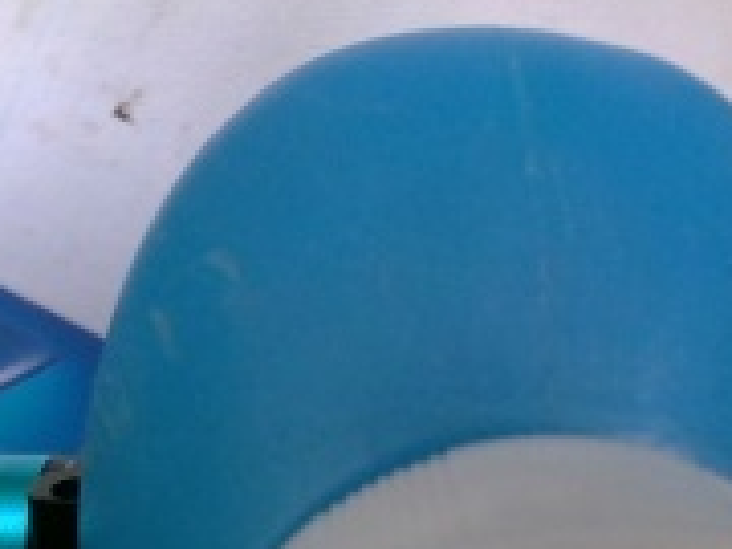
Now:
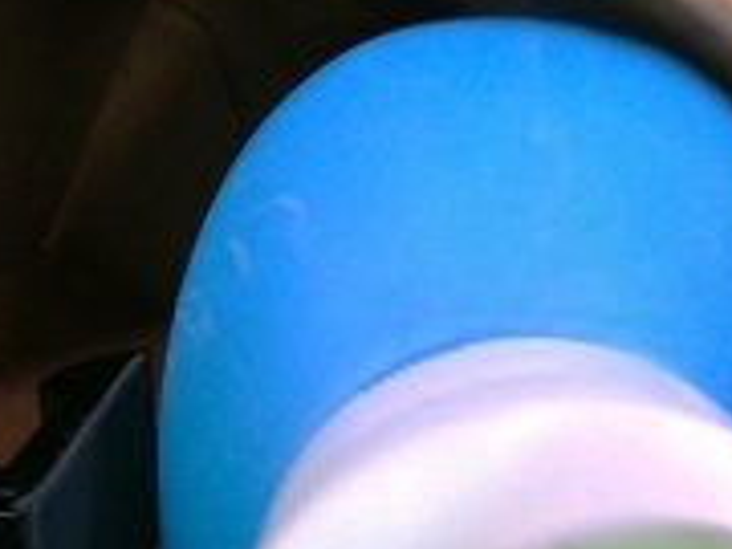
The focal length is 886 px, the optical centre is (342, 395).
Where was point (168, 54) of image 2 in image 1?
out of view
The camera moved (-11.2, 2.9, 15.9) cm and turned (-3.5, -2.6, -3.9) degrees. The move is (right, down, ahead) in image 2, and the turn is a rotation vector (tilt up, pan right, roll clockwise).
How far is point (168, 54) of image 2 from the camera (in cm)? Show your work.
Same point in image 1: out of view, so can't triangulate
Estimated depth: about 21.7 cm
